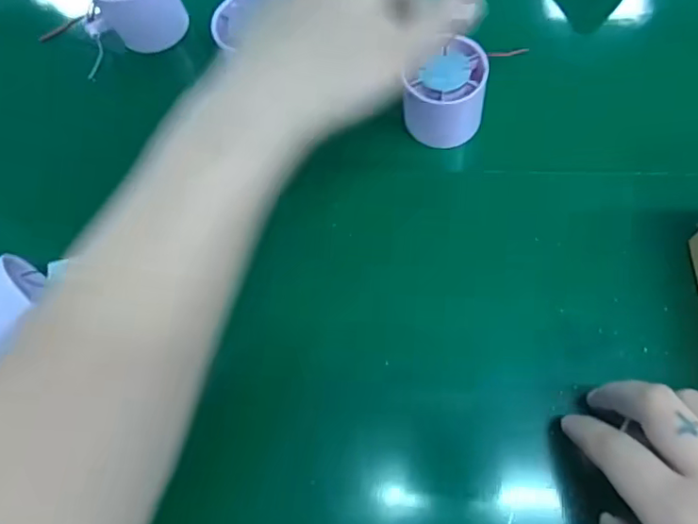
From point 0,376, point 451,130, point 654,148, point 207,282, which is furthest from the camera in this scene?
point 654,148

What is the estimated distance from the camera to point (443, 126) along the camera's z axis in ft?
1.23

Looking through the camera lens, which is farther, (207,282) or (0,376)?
(207,282)

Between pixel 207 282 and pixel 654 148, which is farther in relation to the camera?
pixel 654 148

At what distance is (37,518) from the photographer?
0.665ft

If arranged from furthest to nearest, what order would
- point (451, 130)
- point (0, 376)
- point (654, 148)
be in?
point (654, 148) > point (451, 130) > point (0, 376)

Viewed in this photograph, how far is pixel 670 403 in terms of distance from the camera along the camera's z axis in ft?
0.75

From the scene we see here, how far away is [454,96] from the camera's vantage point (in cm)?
33.5

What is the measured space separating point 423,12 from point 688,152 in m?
0.63

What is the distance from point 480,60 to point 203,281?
8.72 inches

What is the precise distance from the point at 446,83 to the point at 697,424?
230 millimetres

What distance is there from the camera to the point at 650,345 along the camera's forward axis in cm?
30.0

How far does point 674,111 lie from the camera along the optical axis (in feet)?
2.35

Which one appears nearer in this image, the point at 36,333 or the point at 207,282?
the point at 36,333

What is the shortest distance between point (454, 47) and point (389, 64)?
0.11 meters

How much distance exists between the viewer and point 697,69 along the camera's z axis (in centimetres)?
68.5

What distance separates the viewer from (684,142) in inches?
28.21

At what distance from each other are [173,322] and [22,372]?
0.172 feet

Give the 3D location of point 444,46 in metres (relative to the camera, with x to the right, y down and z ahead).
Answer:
(0.063, -0.140, 0.352)

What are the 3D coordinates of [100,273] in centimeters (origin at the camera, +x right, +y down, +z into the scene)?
(-9.2, 0.4, 22.1)

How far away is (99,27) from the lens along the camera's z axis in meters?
0.43

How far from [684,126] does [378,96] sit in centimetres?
64.0

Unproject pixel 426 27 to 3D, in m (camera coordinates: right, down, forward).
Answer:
(0.038, -0.113, 0.262)
